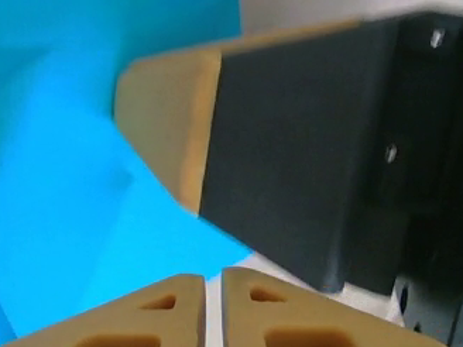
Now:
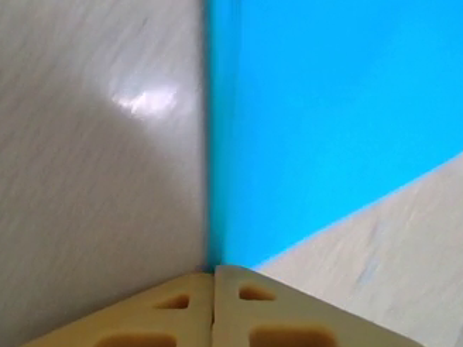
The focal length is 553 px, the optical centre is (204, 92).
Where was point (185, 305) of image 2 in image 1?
on the gripper
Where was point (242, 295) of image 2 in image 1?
on the gripper
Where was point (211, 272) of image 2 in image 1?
on the gripper
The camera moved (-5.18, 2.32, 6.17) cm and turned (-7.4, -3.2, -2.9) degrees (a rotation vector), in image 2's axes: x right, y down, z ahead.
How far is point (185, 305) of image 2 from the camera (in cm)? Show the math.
Same point in image 1: it moves with the camera, so can't triangulate
Estimated depth ≈ 8.0 cm
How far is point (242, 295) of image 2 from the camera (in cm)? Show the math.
Same point in image 1: it moves with the camera, so can't triangulate
Estimated depth ≈ 8.2 cm
